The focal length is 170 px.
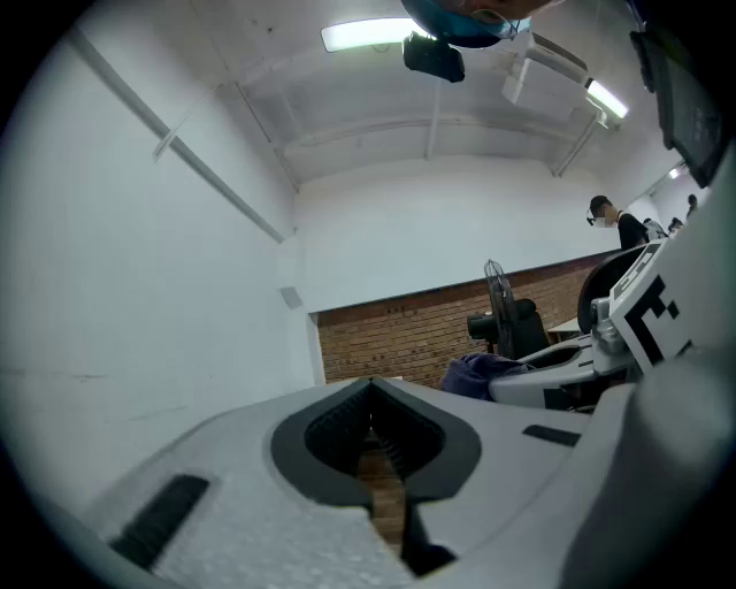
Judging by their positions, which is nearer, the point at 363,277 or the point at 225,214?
the point at 225,214

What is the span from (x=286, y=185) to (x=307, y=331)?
1678mm

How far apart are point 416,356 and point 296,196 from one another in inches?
91.32

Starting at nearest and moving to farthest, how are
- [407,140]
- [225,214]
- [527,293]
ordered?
1. [225,214]
2. [527,293]
3. [407,140]

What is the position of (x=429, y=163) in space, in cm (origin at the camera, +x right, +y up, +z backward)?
(75.8, 166.4, -182.0)

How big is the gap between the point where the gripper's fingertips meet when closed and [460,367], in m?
0.106

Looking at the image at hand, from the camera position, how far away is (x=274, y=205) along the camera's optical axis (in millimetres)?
1435

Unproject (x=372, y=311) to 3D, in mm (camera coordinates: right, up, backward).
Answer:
(24, -156, -1673)

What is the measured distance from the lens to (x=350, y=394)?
3.34 inches

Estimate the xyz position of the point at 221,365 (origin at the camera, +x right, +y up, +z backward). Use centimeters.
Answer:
(-79.3, -37.6, -72.4)

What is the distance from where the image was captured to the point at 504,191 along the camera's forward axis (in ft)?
5.313

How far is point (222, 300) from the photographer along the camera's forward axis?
0.833 meters

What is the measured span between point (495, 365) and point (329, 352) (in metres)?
1.661

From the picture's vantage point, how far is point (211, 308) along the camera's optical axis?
0.744 meters

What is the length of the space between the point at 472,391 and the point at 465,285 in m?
1.691

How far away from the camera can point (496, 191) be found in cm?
163.0

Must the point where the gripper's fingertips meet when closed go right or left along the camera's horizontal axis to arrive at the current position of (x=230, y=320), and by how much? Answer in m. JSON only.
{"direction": "left", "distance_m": 0.836}

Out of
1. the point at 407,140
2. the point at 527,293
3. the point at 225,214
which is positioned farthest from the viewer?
the point at 407,140

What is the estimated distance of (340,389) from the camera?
0.090 metres

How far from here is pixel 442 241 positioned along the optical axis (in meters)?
1.567

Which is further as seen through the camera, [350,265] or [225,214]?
[350,265]

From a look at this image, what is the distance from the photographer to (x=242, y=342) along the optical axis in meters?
0.913

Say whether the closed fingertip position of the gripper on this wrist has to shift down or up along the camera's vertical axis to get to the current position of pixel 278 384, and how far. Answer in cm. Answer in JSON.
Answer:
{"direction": "down", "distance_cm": 62.4}

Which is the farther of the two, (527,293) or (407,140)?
(407,140)

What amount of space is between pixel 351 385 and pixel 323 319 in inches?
66.95

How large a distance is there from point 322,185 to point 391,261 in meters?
1.364

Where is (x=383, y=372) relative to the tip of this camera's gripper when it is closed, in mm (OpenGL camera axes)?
(122, -665, -1421)
